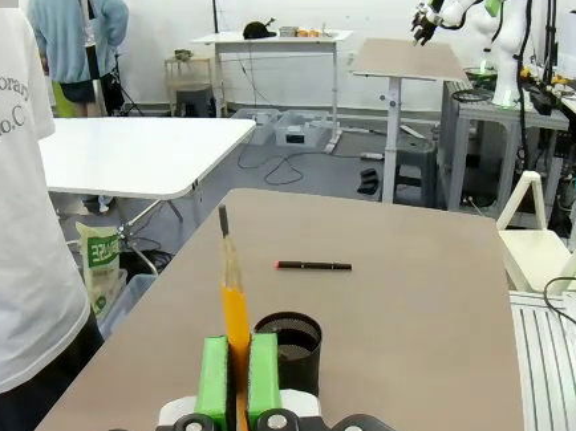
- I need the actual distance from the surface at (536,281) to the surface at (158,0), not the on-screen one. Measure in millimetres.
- approx. 4385 millimetres
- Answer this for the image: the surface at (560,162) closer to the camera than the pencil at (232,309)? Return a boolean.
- false
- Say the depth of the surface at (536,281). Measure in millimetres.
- approx. 1109 millimetres
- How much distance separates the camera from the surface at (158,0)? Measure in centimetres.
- approx. 433 centimetres
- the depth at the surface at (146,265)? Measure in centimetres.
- approx. 233 centimetres
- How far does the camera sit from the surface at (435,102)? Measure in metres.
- approx. 4.28 metres
